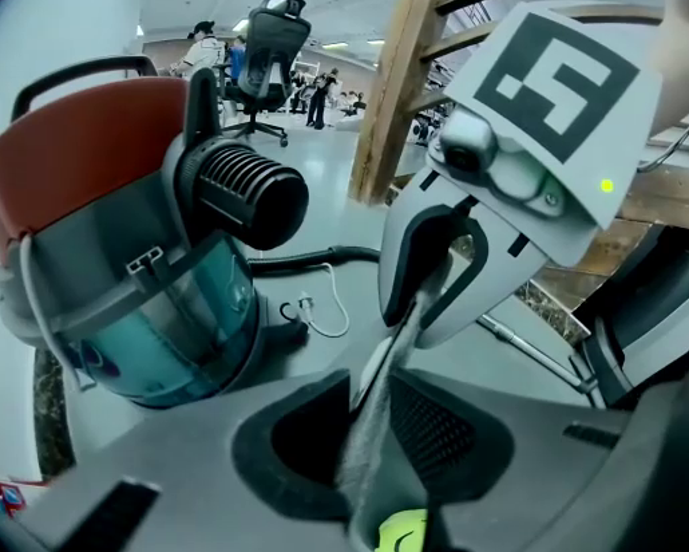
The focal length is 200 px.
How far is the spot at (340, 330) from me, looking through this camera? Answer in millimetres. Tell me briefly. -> The spot at (340, 330) sits about 469mm away.
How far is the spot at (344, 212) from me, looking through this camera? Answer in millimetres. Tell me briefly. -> Roughly 875mm from the viewpoint.
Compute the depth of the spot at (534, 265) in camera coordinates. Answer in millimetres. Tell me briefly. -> The camera is 77mm from the spot at (534, 265).
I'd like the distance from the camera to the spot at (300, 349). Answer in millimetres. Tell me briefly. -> Somewhere near 419mm.
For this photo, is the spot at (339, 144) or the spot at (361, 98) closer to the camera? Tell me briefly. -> The spot at (339, 144), it seems.
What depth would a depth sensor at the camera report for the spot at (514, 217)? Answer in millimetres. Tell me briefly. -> The spot at (514, 217) sits about 80mm away.
